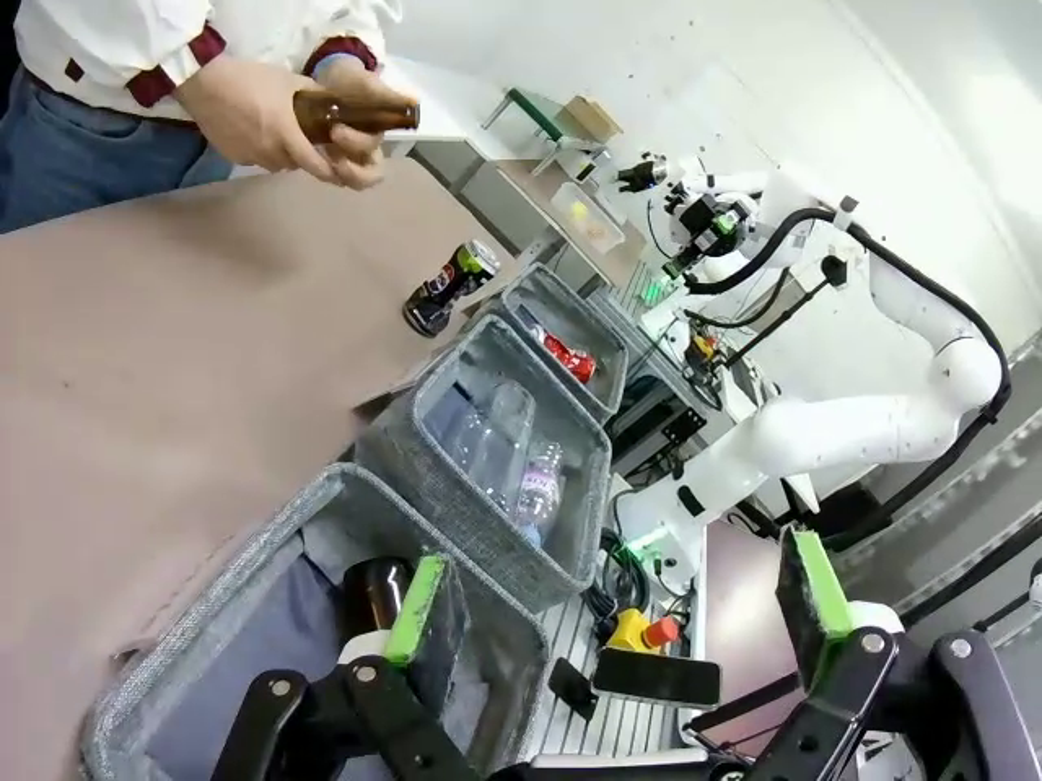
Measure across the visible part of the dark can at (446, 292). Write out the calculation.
True size ≈ 13.6 cm
Opposite edges: (413, 326), (490, 249)
Size in pixels = √((490 - 413)² + (326 - 249)²) = 109 px
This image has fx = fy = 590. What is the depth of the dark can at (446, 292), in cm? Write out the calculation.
Depth = focal length × true size / size in pixels = 590 × 13.6 / 109 = 73.6 cm
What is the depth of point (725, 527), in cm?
120.3
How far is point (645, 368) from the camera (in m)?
1.998
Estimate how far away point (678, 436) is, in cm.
205.6
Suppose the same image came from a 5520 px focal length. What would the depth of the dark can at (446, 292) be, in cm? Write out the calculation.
Depth = focal length × true size / size in pixels = 5520 × 13.6 / 109 = 688.7 cm
